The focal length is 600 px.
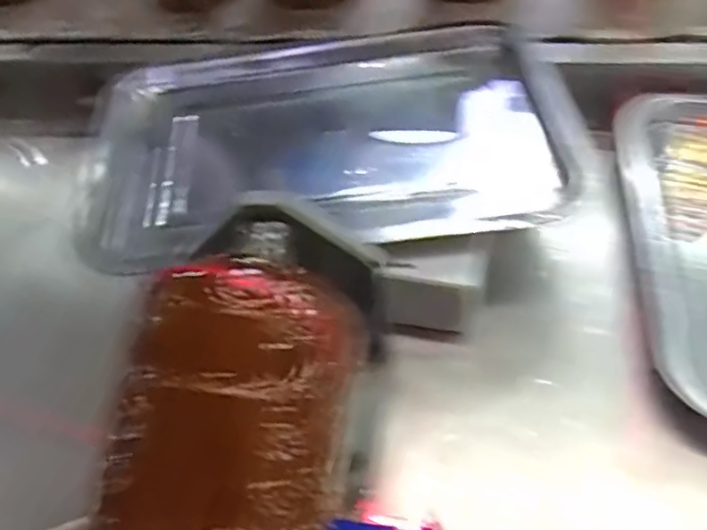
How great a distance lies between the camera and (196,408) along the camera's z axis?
0.194 m

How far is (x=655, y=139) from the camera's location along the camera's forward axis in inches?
16.50

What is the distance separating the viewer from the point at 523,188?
384mm

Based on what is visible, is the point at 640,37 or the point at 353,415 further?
the point at 640,37

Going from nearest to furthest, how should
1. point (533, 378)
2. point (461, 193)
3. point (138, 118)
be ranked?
point (533, 378), point (461, 193), point (138, 118)

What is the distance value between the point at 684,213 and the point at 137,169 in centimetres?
35.7

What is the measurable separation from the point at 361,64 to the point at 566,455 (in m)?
0.305

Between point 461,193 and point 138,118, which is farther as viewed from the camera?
point 138,118

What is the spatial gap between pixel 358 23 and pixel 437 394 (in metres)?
0.342

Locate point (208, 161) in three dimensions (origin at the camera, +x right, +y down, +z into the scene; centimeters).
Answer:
(-9.8, -6.9, 40.6)

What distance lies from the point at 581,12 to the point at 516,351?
31.3 cm

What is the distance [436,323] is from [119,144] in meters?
0.236

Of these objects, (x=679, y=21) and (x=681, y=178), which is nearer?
(x=681, y=178)

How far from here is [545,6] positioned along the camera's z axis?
50.6 centimetres

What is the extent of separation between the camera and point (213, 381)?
197 mm

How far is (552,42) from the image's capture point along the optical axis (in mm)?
435

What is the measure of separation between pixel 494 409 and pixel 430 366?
4.1 centimetres

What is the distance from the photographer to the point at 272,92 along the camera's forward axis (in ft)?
1.459

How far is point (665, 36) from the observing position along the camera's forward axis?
47.0cm

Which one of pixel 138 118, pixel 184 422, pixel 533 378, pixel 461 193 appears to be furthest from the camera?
pixel 138 118

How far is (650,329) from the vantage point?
0.333 metres

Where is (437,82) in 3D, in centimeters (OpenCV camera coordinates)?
(6.2, -13.5, 44.7)

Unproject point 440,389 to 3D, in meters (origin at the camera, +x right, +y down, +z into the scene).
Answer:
(0.048, 0.069, 0.333)
